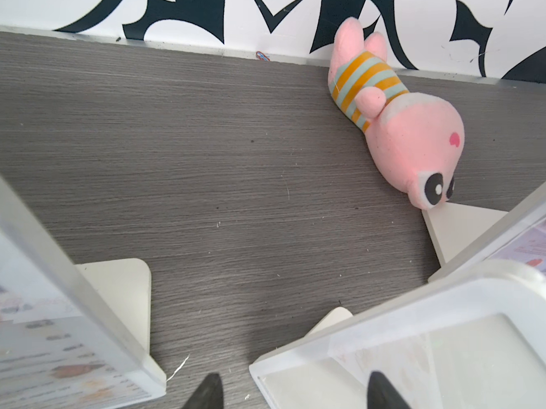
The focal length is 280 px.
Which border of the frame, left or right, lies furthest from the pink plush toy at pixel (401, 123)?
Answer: left
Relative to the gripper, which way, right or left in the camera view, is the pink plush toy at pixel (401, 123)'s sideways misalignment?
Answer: right
